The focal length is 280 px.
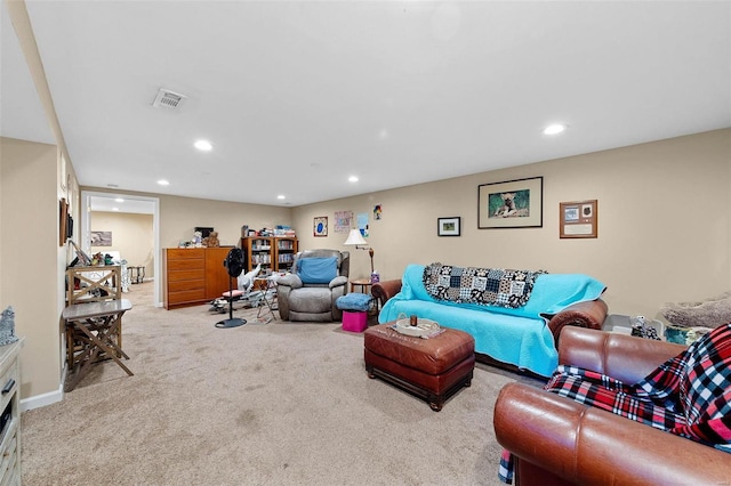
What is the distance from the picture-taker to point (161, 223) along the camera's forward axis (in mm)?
5484

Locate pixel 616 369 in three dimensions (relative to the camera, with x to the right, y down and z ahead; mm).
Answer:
(1423, 717, 1583)

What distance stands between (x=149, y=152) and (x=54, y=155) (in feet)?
3.12

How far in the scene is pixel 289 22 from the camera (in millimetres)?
1256

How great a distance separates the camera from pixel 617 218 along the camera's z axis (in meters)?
2.88

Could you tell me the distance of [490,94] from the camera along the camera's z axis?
187 centimetres

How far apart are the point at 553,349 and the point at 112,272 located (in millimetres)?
4432

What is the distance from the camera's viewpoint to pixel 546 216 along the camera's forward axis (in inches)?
132

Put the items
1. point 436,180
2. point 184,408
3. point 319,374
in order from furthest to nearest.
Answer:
point 436,180 > point 319,374 > point 184,408

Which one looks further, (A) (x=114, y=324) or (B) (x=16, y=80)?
(A) (x=114, y=324)

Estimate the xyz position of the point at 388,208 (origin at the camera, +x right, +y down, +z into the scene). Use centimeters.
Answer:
(43, -64, 510)

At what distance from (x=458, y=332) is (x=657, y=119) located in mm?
2336

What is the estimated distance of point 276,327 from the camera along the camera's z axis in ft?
13.1

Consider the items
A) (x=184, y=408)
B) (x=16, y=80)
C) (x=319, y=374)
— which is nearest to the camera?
(x=16, y=80)

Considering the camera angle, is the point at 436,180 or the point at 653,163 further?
the point at 436,180

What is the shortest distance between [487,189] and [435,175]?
2.42 ft

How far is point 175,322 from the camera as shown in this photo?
4.34 meters

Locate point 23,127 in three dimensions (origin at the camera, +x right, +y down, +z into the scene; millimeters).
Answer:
(-2254, -764, 1837)

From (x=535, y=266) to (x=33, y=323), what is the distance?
4794mm

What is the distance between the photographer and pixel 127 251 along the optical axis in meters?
8.74

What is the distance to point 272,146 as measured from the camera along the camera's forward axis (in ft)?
9.38

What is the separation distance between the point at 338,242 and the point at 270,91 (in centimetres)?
439

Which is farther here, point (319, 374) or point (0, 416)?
point (319, 374)
